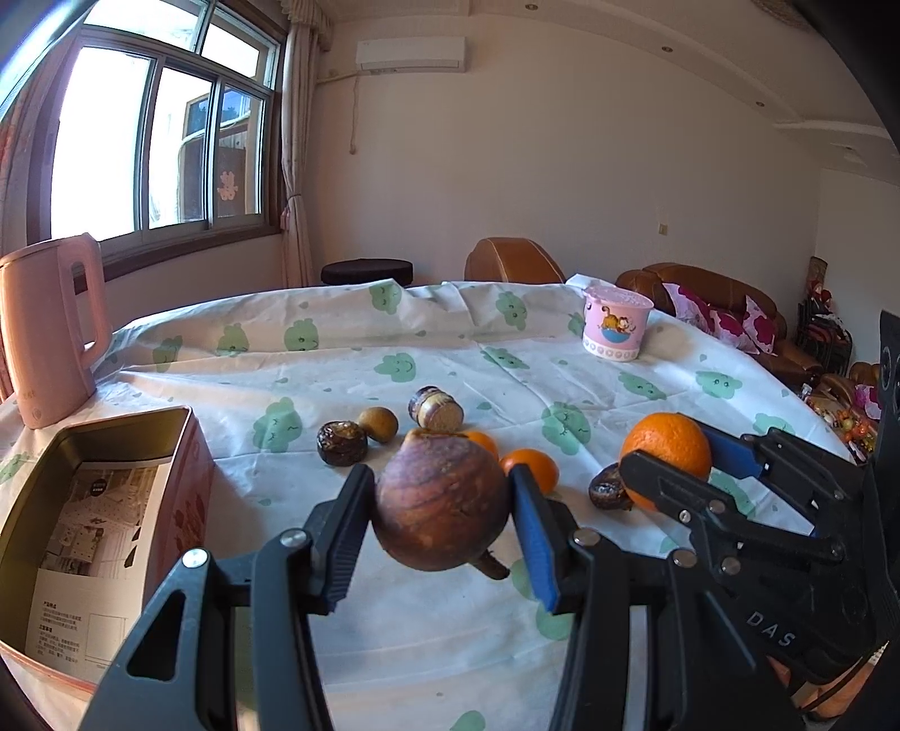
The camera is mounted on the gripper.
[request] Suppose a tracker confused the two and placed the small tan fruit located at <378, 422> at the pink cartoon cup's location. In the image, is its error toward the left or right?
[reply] Right
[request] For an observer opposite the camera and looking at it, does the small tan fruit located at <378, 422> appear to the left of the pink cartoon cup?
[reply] No
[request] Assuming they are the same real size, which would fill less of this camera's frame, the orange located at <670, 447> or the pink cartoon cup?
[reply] The pink cartoon cup
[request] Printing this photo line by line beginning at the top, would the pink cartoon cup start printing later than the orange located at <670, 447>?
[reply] No
